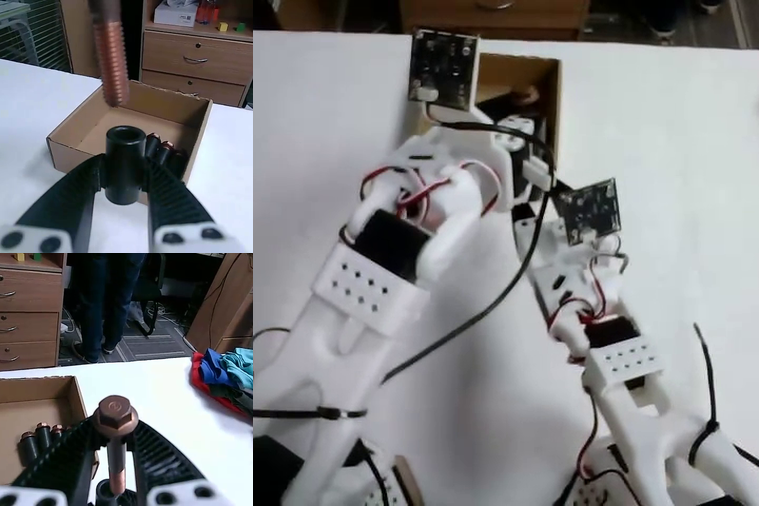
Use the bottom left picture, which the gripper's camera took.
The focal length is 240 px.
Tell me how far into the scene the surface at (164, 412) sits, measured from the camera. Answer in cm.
around 45.3 centimetres
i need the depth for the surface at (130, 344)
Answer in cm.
around 207.8 centimetres
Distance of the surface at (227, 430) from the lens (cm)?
around 45.7 centimetres
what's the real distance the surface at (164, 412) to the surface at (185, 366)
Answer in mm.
around 179 millimetres
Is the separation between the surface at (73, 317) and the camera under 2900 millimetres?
yes
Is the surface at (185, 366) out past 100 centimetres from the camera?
no
